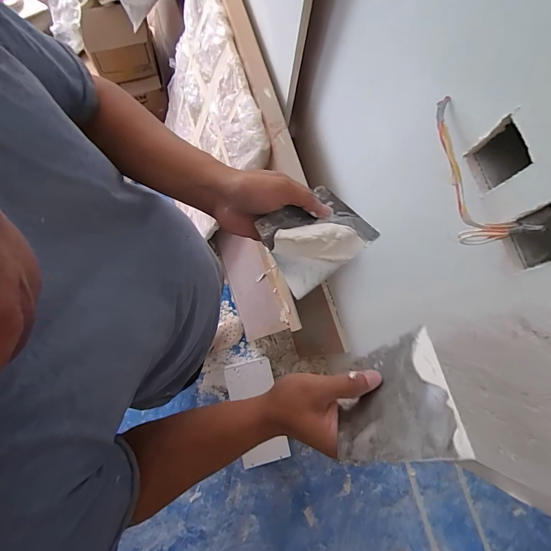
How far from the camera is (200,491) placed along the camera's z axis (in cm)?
139.1

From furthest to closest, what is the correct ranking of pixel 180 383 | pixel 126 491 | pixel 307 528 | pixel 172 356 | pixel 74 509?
pixel 307 528 > pixel 180 383 > pixel 172 356 > pixel 126 491 > pixel 74 509

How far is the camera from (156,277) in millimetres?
394

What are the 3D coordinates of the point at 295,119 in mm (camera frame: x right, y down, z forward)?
(49, -390, 838)

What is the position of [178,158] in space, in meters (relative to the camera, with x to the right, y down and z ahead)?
(-0.112, -0.134, 0.382)

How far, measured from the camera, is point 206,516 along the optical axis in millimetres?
1365

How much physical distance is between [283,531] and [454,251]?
4.320 ft

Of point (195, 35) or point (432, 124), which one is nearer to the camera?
point (432, 124)

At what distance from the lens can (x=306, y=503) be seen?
1.39 meters

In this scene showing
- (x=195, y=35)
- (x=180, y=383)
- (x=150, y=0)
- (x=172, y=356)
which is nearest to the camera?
(x=172, y=356)

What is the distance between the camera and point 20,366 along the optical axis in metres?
0.20

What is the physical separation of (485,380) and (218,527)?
1347mm

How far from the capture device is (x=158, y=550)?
1.34 metres

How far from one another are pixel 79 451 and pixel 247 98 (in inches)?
33.32

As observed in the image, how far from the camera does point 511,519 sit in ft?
4.73

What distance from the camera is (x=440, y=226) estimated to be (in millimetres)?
812

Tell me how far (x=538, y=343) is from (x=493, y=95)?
0.46 m

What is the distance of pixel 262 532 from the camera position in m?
1.37

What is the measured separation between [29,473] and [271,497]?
1.45 meters

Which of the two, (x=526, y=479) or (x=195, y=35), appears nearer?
(x=526, y=479)

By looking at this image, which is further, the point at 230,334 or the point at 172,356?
the point at 230,334

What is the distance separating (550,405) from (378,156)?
0.60 m

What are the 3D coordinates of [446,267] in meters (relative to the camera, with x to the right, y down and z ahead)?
(0.427, -0.019, 0.837)
